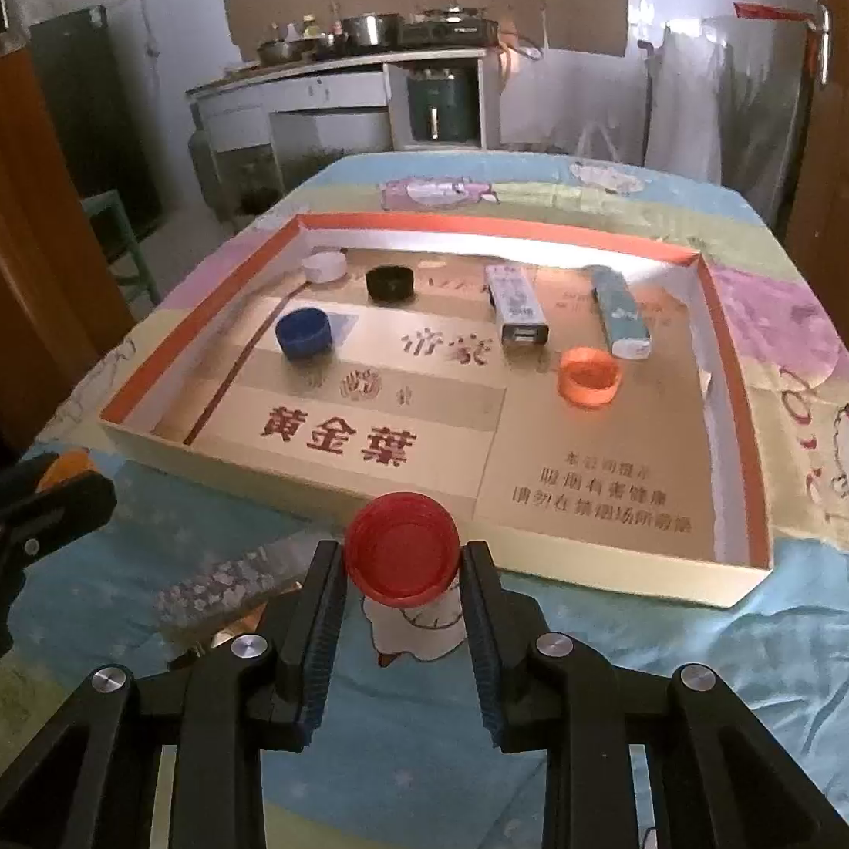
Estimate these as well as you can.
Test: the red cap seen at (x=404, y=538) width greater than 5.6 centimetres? no
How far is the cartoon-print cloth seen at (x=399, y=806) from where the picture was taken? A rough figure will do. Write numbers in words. twelve centimetres
